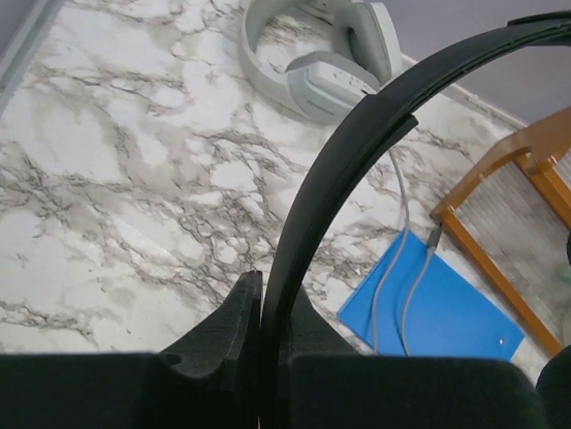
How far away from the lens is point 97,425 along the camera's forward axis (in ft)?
0.097

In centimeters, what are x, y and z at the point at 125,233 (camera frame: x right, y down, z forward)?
(-18.5, 2.2, 46.8)

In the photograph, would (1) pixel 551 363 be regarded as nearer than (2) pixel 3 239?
Yes

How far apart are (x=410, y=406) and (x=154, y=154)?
500 millimetres

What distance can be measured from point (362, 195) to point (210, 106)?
233 mm

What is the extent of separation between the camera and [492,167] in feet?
1.824

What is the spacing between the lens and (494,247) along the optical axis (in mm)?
591

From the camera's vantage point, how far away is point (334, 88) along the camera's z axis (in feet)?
1.557

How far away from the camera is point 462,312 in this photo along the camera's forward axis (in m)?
0.541

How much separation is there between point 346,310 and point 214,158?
255 mm

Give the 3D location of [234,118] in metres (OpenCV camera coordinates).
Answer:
(-0.065, -0.123, 0.528)

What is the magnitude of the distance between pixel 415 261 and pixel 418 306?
61 millimetres

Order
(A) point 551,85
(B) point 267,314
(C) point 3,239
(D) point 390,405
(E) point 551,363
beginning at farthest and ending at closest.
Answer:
1. (A) point 551,85
2. (C) point 3,239
3. (E) point 551,363
4. (B) point 267,314
5. (D) point 390,405

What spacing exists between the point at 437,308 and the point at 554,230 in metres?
0.257

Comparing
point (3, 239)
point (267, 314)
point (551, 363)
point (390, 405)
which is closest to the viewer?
point (390, 405)

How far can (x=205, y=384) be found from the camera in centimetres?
4.2

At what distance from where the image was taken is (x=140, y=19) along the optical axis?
1.707ft

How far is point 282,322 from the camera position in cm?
9.2

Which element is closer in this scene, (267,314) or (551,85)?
(267,314)

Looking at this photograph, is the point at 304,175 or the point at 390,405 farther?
the point at 304,175

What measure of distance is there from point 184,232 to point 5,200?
0.193 meters

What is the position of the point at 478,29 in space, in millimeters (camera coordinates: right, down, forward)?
(250, -239, 526)

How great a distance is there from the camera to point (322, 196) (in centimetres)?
8.2
